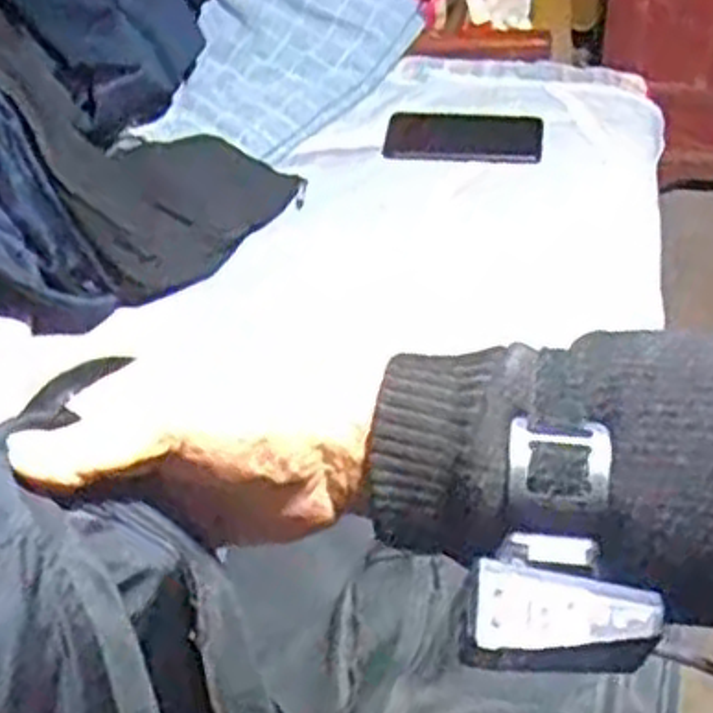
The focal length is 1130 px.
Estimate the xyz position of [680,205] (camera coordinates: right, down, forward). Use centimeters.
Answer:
(63.9, -29.8, 220.1)

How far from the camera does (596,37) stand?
2.073 metres

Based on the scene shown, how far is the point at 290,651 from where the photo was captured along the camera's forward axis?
76.7 centimetres

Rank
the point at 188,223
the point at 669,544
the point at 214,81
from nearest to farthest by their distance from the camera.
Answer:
1. the point at 669,544
2. the point at 188,223
3. the point at 214,81

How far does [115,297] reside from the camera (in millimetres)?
1036

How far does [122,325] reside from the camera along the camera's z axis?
4.227 ft

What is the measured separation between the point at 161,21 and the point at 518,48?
0.407 meters

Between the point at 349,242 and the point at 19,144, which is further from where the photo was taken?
the point at 349,242

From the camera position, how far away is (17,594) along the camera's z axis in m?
0.384

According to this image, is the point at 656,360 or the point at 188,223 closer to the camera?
the point at 656,360

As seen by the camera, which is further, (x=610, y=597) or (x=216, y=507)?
(x=216, y=507)

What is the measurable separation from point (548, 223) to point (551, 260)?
6.7 centimetres

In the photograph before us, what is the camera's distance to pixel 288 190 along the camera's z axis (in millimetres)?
1181

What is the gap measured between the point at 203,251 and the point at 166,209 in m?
0.057

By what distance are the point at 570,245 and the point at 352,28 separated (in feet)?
1.159

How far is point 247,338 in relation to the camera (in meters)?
1.358

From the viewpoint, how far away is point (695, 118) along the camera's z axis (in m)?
2.070

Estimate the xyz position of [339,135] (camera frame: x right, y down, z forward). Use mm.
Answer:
(-18, -246, 1250)

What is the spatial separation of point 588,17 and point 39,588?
1.832m

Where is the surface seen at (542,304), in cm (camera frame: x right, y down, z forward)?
(22.7, -6.3, 137.3)

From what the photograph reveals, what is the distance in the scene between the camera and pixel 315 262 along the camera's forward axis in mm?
1313

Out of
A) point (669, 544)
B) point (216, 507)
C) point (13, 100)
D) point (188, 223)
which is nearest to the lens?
point (669, 544)

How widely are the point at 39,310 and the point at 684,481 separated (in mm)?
739
